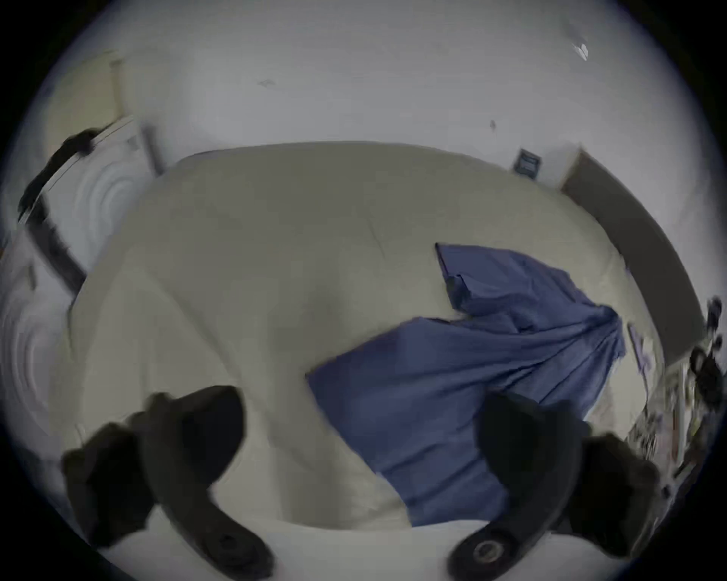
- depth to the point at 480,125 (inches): 26.0
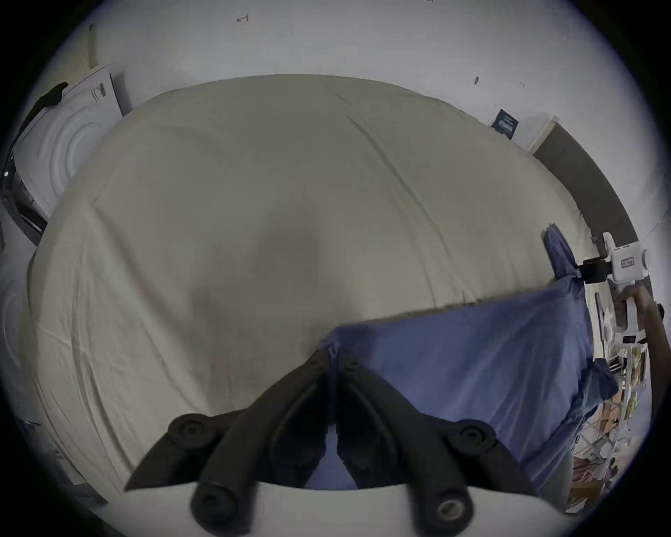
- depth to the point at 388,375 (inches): 5.6
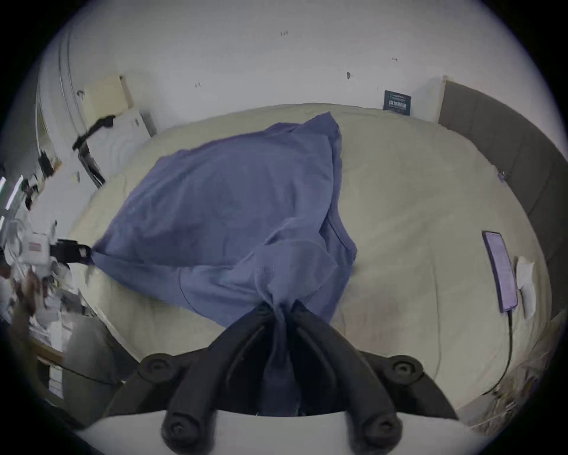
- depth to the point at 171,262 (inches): 8.2
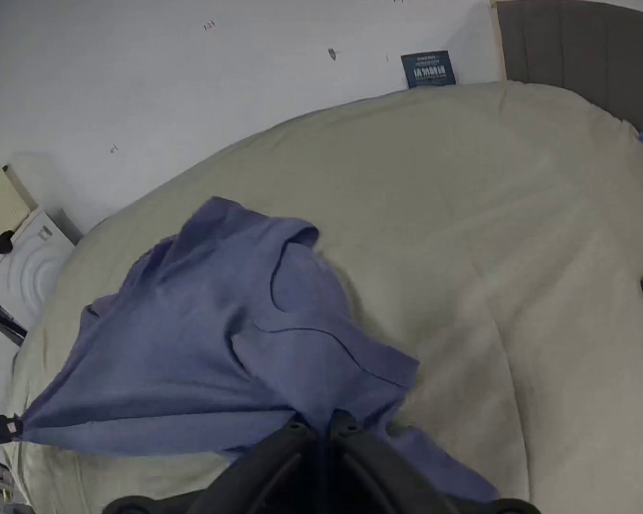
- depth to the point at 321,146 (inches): 19.4
